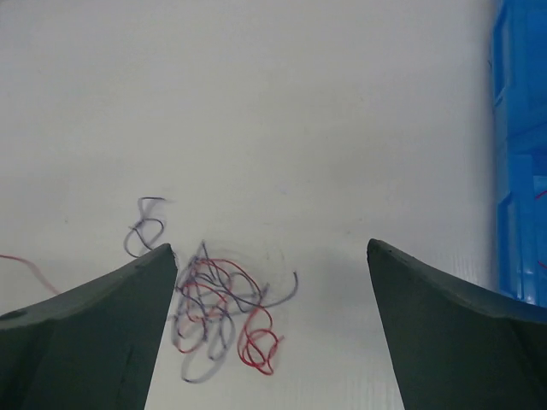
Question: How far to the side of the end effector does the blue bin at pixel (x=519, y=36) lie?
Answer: 188 millimeters right

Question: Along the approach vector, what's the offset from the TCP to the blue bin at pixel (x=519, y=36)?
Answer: Around 181 millimeters

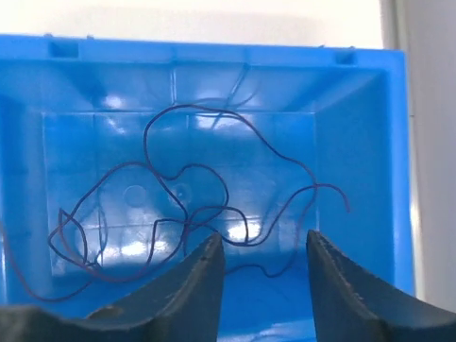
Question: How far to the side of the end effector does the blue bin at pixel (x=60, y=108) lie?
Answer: 139 millimeters left

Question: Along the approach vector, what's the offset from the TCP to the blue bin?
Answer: Around 121 millimeters

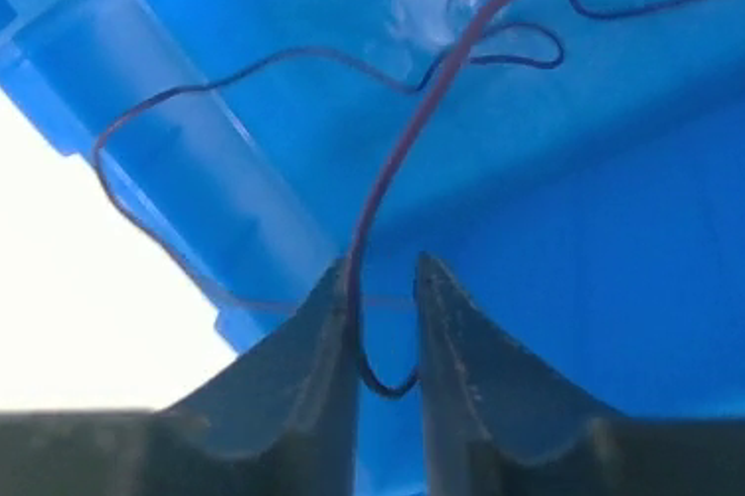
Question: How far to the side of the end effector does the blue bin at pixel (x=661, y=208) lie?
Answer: 75 millimeters right

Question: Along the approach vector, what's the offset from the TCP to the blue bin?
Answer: Around 46 millimeters

